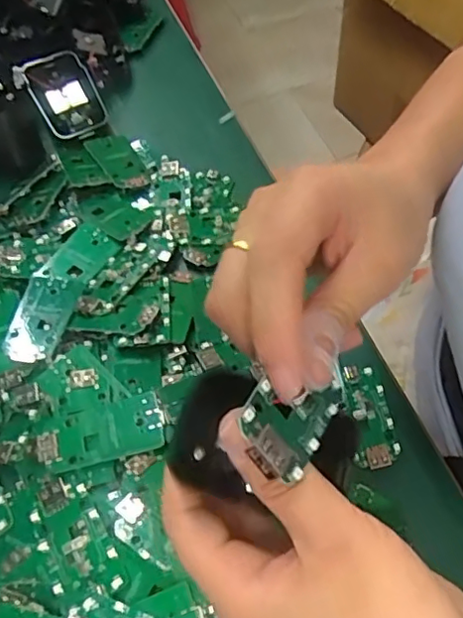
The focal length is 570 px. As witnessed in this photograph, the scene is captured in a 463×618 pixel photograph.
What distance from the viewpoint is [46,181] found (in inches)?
17.48

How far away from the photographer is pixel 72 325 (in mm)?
364

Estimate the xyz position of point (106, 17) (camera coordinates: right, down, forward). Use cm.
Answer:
(-10.6, -25.8, 53.2)

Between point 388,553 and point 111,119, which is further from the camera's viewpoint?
point 111,119

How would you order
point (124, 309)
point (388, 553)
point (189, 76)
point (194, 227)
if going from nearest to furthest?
point (388, 553) → point (124, 309) → point (194, 227) → point (189, 76)

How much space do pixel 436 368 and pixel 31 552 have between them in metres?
0.239

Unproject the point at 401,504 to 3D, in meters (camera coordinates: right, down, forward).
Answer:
(0.095, 0.108, 0.306)

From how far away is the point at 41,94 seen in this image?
1.562 ft

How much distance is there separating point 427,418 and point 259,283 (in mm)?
208

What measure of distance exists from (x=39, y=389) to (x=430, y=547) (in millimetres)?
234

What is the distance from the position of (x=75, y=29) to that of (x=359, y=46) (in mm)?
473

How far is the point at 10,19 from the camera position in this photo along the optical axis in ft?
1.722

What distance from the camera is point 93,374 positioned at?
33.7 centimetres

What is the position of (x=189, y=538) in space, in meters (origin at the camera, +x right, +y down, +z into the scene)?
(-0.013, 0.078, 0.197)

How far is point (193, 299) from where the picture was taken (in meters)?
0.379

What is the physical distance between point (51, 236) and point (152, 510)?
21.0cm

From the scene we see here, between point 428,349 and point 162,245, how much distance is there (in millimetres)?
192

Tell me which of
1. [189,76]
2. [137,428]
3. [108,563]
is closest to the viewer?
[108,563]

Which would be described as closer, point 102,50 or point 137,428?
point 137,428

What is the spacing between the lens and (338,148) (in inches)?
57.43

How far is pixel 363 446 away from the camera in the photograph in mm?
323

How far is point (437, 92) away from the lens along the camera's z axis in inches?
13.36

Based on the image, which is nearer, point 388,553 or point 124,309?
point 388,553
